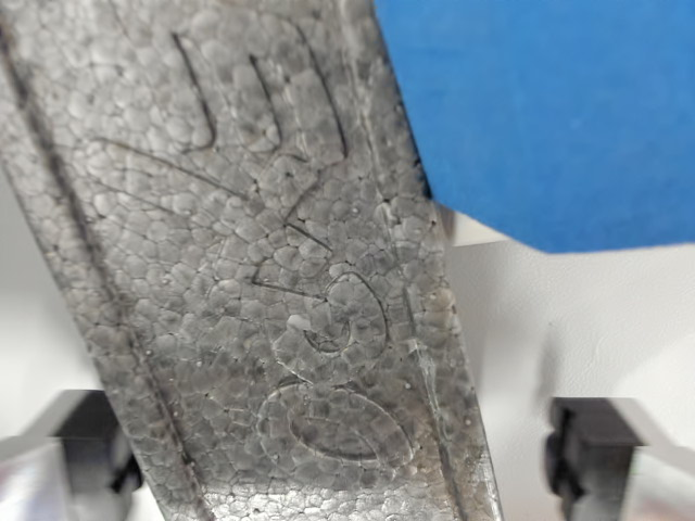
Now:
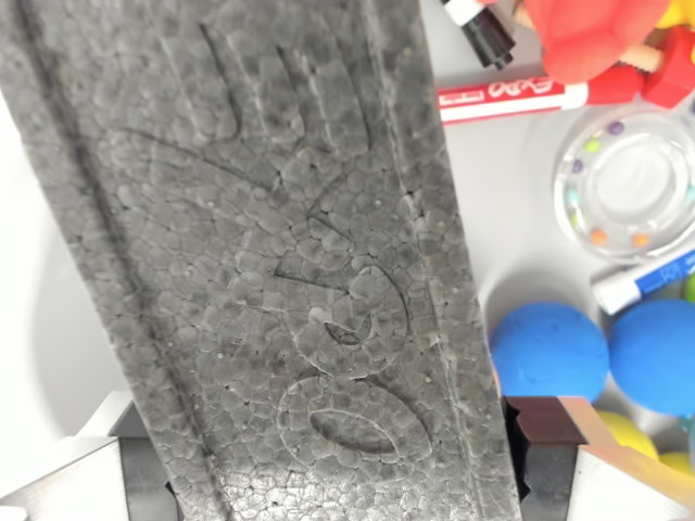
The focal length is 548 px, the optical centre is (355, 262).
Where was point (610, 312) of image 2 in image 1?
out of view
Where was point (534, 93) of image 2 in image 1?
out of view
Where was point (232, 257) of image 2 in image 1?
moved
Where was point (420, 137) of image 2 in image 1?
moved
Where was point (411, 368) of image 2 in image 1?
moved
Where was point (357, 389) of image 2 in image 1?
moved
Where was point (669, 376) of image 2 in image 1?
out of view
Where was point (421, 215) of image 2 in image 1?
moved
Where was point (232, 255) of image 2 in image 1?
moved
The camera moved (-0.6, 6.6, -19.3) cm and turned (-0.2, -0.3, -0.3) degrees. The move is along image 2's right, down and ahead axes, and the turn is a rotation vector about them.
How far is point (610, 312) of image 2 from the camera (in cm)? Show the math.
In image 1: out of view, so can't triangulate
Depth: about 31.1 cm
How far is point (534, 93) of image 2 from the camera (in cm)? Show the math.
In image 1: out of view, so can't triangulate
Depth: about 27.3 cm
